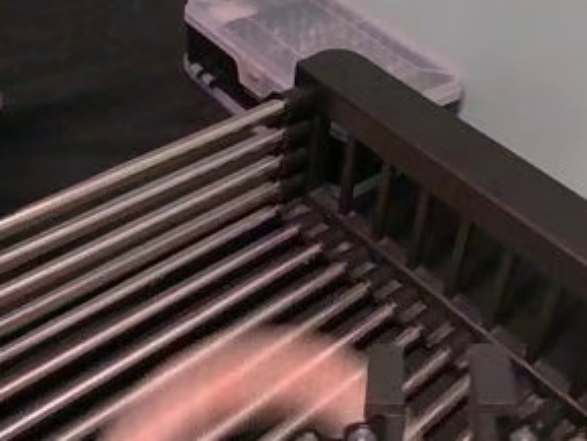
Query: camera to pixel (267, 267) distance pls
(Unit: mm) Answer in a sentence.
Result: The z-distance from the camera to pixel (267, 267) is 384mm.
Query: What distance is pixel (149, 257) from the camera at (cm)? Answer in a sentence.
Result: The depth of pixel (149, 257) is 35.7cm.
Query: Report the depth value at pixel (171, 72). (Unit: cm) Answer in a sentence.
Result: Pixel (171, 72) sits 51.4cm from the camera.
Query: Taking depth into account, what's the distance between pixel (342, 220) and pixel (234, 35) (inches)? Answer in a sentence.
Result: In the real scene, pixel (342, 220) and pixel (234, 35) are separated by 5.5in, point to point.
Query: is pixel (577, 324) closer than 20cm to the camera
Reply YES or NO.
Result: NO.
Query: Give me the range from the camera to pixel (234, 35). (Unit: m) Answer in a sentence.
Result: In this image, the depth of pixel (234, 35) is roughly 0.458m.
